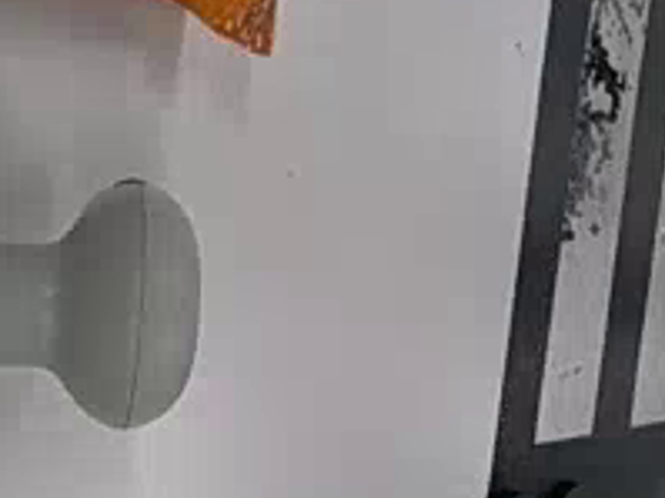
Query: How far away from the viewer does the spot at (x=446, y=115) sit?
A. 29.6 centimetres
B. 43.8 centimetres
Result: B
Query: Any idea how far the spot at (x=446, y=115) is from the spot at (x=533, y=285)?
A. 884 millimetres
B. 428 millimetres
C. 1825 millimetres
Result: C
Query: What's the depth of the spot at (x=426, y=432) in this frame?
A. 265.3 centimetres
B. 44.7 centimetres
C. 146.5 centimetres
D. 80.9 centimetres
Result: B
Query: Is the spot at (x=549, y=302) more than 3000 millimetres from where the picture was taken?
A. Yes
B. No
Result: B
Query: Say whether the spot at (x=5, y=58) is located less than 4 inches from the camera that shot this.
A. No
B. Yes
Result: A
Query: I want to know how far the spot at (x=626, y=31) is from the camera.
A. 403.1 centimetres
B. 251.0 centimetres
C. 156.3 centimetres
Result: B
